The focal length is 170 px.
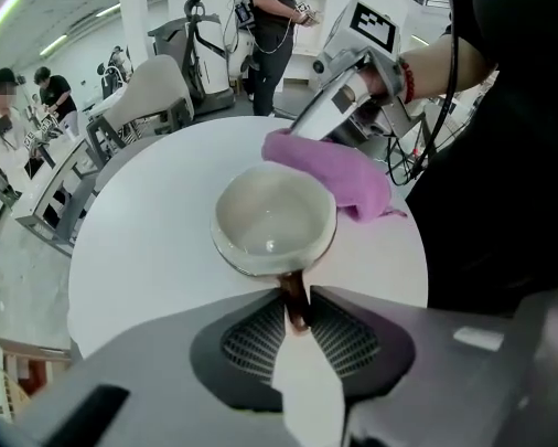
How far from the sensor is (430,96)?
0.15 meters

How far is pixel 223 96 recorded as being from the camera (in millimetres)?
1305

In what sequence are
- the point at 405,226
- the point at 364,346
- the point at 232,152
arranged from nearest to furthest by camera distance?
the point at 364,346 → the point at 405,226 → the point at 232,152

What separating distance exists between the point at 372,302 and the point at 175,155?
0.30 meters

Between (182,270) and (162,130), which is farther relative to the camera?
(162,130)

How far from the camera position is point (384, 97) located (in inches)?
5.10

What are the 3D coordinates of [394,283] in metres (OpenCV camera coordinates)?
(0.113, 0.062, 0.141)

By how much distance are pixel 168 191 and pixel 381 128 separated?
27.7 centimetres

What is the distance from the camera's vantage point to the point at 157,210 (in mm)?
180

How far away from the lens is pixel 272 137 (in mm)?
154

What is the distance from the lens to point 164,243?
16.1 cm

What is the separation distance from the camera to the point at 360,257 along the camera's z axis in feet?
0.51

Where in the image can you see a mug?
(272, 222)

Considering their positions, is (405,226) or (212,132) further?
(212,132)

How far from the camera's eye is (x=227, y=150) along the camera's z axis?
23.7cm

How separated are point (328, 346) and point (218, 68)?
1885 millimetres

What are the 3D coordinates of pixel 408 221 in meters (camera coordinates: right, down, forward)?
(0.163, 0.000, 0.176)
